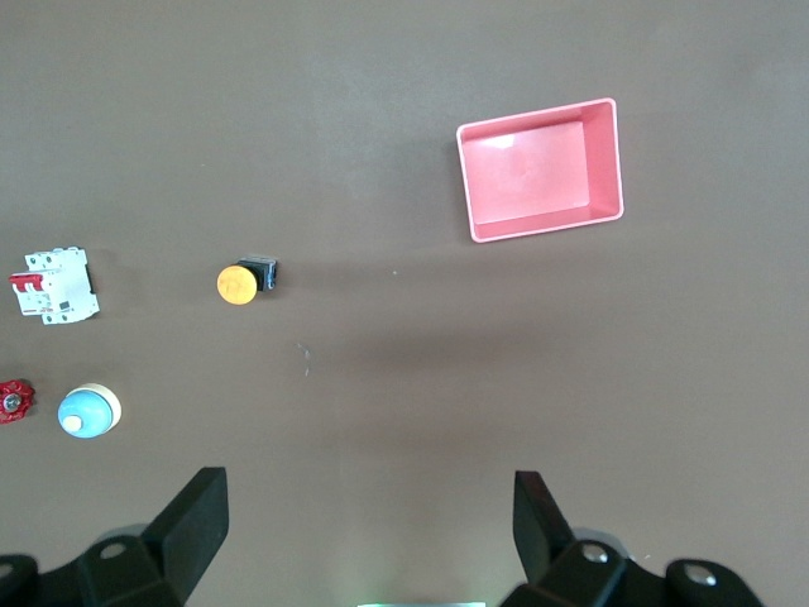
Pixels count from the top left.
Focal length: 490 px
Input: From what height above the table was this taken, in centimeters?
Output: ~54.0 cm
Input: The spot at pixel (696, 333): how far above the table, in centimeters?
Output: ~0.0 cm
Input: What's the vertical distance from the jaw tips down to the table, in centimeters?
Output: ~39.6 cm
